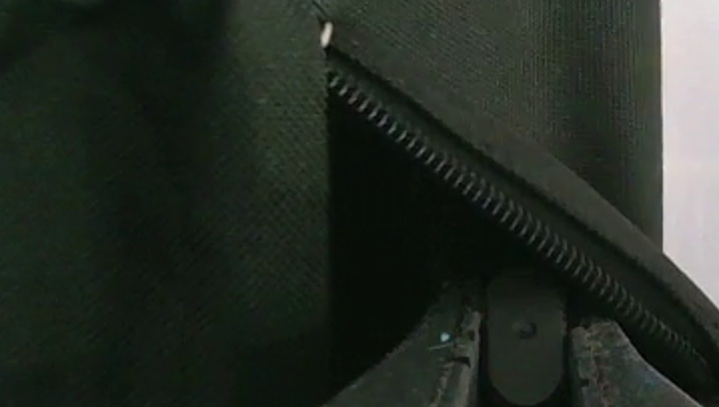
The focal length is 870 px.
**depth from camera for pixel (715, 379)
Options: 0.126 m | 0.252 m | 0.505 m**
0.126 m

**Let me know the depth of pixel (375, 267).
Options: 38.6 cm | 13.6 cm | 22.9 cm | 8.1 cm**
13.6 cm

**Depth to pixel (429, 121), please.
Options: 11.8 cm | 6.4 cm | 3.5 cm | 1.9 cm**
11.8 cm

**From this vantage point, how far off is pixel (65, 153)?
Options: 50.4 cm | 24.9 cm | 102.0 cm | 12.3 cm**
12.3 cm

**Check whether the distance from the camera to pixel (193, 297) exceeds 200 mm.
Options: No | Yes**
No

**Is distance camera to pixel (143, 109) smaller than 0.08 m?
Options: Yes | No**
No

